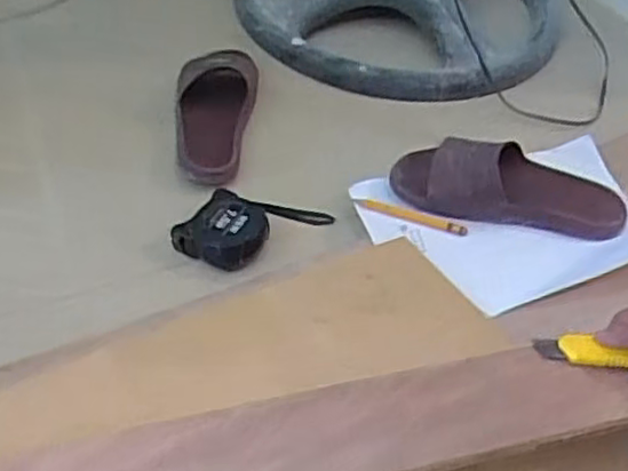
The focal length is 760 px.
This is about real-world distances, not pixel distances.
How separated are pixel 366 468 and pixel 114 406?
22.4 centimetres

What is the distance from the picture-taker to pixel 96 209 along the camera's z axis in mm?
791

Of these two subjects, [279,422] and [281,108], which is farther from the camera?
[281,108]

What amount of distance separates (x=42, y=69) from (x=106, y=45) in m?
0.118

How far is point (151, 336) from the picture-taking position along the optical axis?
672 mm

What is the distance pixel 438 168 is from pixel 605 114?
31.0 centimetres

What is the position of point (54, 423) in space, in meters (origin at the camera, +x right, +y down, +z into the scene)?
(-0.211, 0.153, 0.599)

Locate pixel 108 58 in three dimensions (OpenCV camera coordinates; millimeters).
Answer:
(-326, -281, 1168)

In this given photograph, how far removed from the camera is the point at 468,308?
746 mm

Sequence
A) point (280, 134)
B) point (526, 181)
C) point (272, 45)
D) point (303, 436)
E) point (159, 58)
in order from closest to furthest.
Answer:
point (303, 436) → point (526, 181) → point (280, 134) → point (272, 45) → point (159, 58)

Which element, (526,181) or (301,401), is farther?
(526,181)

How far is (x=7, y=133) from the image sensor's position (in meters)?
1.368

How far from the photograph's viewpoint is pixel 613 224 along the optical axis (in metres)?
0.818

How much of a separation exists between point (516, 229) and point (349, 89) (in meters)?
0.304

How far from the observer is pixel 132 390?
0.629 metres

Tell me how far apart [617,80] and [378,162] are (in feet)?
1.153

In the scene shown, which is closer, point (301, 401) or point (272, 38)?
point (301, 401)

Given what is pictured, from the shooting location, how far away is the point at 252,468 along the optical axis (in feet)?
1.654

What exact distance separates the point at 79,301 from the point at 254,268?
180 mm

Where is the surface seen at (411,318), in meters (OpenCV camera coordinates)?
(0.090, 0.078, 0.734)

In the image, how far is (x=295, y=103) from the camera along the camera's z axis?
0.973 metres

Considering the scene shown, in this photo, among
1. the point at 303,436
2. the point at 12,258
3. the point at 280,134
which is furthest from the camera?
the point at 280,134

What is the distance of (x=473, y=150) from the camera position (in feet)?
2.700
